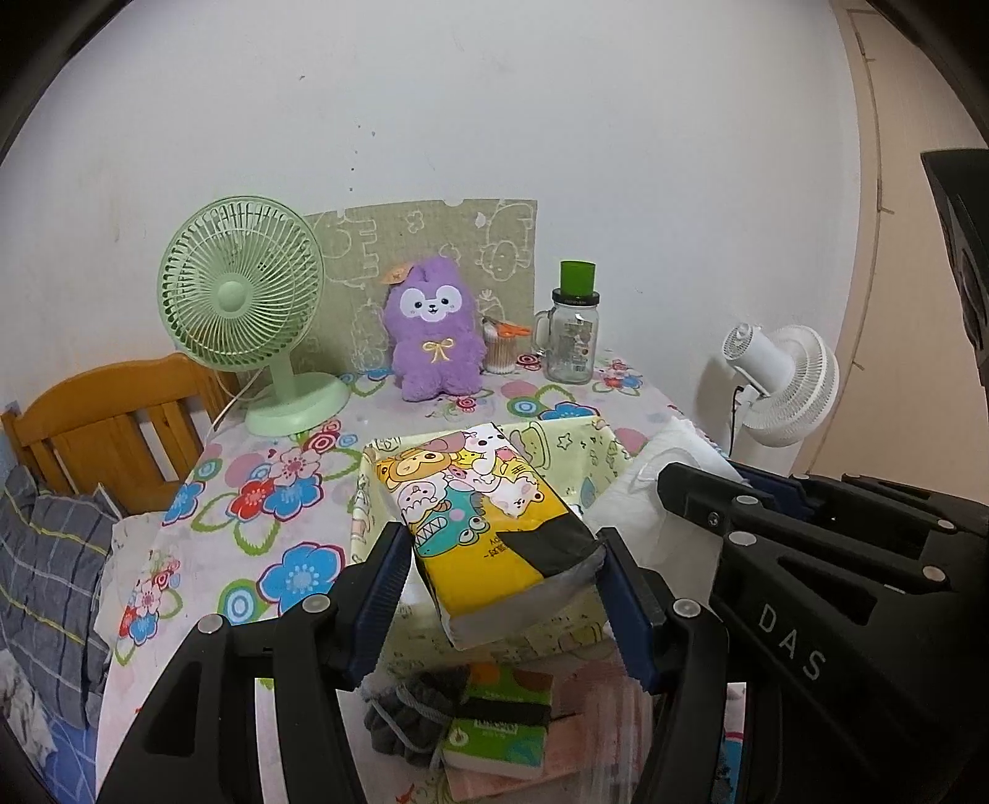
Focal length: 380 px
The physical width of the purple plush at pixel [437, 355] comes out to 125 mm.
From the camera's viewpoint, the closer of the yellow cartoon tissue pack at pixel [502, 554] and the green fan at pixel [241, 269] is the yellow cartoon tissue pack.
